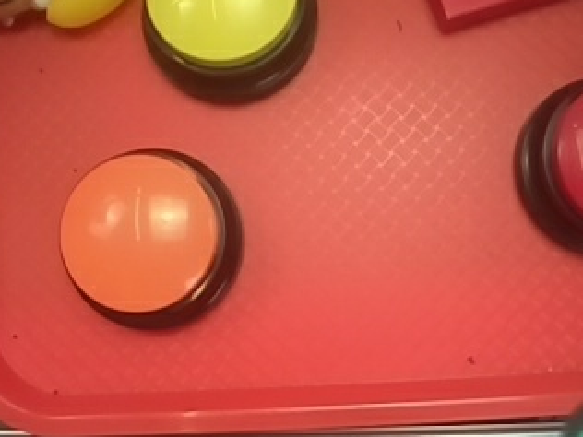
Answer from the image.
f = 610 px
[request] which direction does the red tray at pixel (382, 362) need to be dragged to reach the orange dome button, right or left?
[reply] left
[request] On the screen, which way vertically is the orange dome button from the red tray at pixel (382, 362)? Up or down?
[reply] up
[request] Is the orange dome button too wide to fit between gripper fingers opened all the way to 2 inches? Write 1 for yes and 0 for no.
[reply] 1
